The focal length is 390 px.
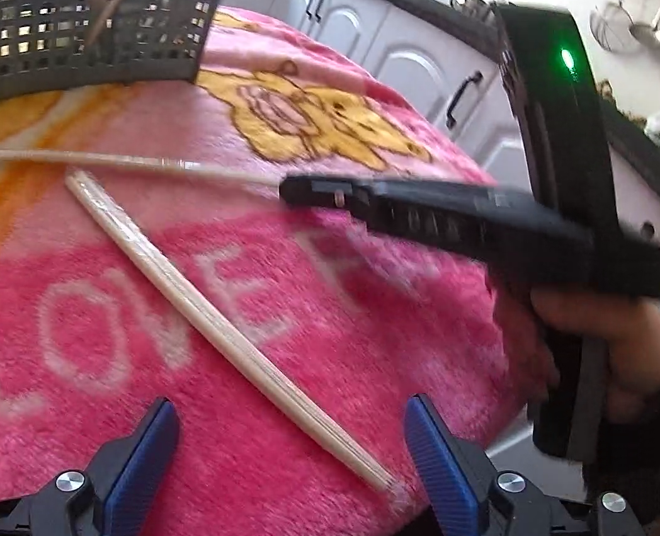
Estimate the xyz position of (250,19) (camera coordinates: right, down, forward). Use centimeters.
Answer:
(-12.9, -46.2, 59.7)

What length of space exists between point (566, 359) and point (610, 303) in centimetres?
4.2

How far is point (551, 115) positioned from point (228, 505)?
0.541 feet

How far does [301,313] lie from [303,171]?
11.8cm

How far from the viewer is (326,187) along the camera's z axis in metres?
0.19

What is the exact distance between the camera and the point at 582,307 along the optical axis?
0.427 feet

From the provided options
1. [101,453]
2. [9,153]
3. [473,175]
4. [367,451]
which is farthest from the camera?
[473,175]

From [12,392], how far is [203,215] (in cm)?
11.8

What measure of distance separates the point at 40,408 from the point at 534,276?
16.4 cm

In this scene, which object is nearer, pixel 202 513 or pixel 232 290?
pixel 202 513

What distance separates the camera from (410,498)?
0.12 m

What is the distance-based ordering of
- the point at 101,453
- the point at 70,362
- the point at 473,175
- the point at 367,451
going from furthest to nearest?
1. the point at 473,175
2. the point at 367,451
3. the point at 70,362
4. the point at 101,453

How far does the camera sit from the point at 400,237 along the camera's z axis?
142 mm

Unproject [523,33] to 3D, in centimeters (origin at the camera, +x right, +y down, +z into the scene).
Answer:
(7.1, -8.5, 10.7)

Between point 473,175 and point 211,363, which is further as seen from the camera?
point 473,175

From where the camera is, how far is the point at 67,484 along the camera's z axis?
2.33 inches

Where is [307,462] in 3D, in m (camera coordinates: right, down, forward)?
(-0.006, 0.063, 0.116)

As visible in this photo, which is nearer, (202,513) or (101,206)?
(202,513)

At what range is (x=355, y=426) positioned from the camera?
133 mm

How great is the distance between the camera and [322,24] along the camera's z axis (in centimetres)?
107.8

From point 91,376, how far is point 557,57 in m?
0.19

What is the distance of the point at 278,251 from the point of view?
0.595ft

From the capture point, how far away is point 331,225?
0.699 ft
